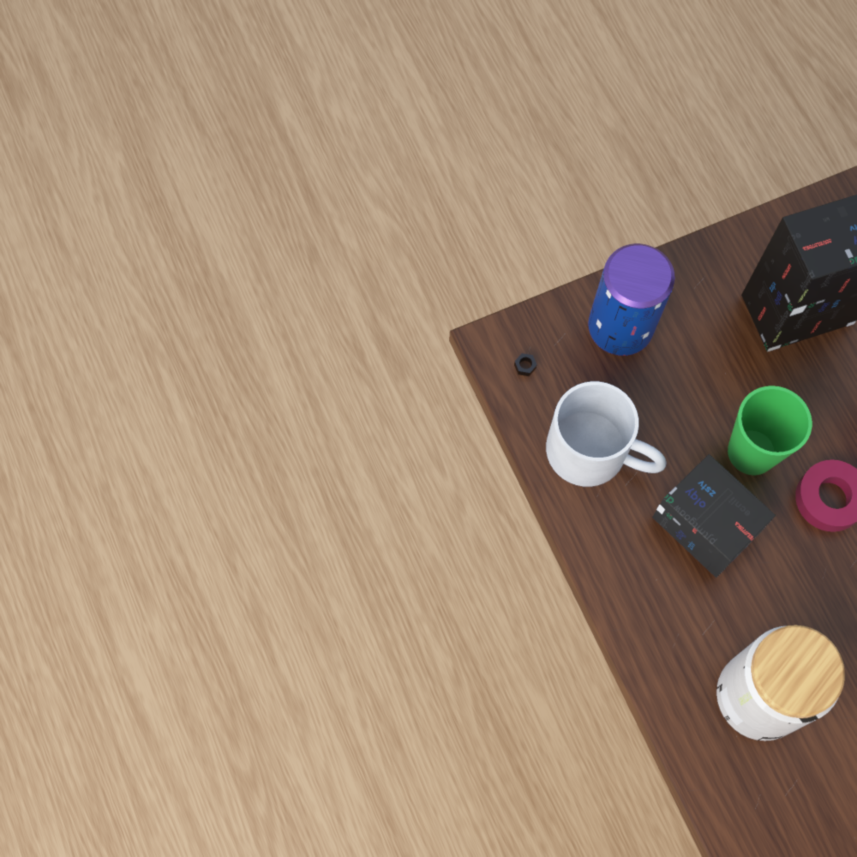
1. Which of the jar at (781,682) and point (644,326) is the camera farther from?
point (644,326)
2. Work out which of the can at (631,298) and point (59,116) is closer to the camera.
the can at (631,298)
3. How far from the camera would you say the cup at (768,429) is (feet)?
approximately 4.5 ft
4. Who's farther from the camera here, point (849,592) or point (196,602)?
point (196,602)
5. Point (430,519) and point (773,464): which one is nearer to the camera?
point (773,464)
